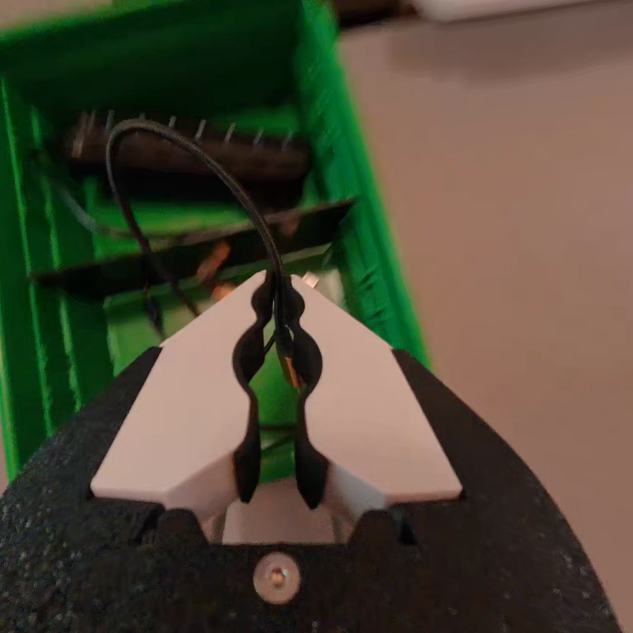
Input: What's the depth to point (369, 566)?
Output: about 0.052m
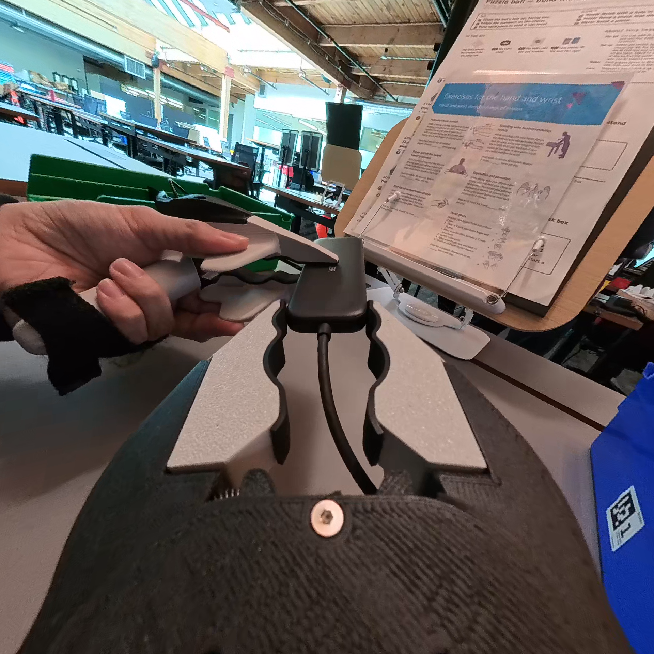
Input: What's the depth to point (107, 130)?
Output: about 4.109m
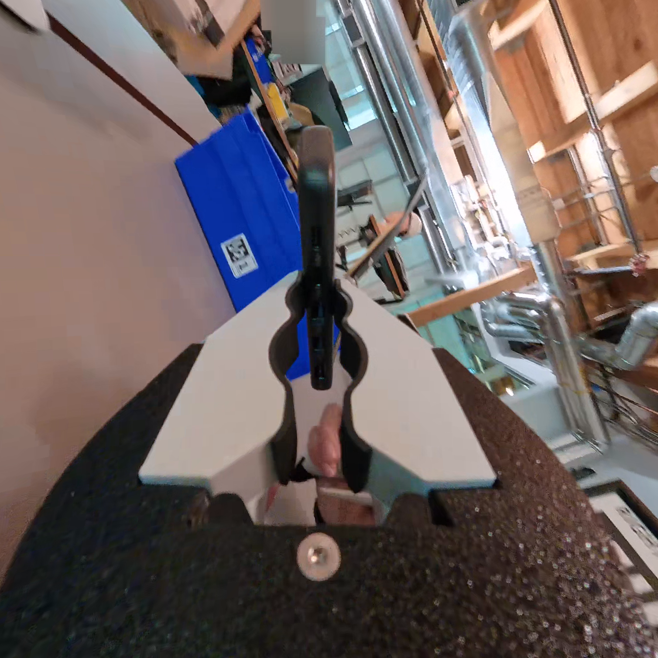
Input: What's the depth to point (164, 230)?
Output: about 0.303m
